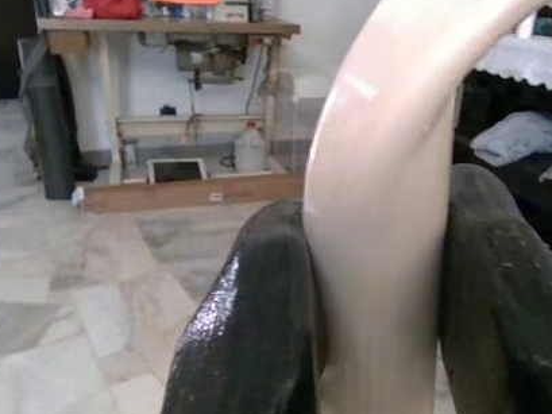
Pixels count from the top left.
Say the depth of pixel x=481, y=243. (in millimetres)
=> Depth: 66 millimetres.
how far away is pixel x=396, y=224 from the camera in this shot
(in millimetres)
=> Roughly 70 millimetres.
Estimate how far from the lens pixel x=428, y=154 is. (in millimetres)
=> Roughly 67 millimetres.
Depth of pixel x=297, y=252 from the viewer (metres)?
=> It's 0.074 metres away.
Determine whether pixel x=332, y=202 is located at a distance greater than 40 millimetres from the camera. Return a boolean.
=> True
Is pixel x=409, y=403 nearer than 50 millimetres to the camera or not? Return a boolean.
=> False
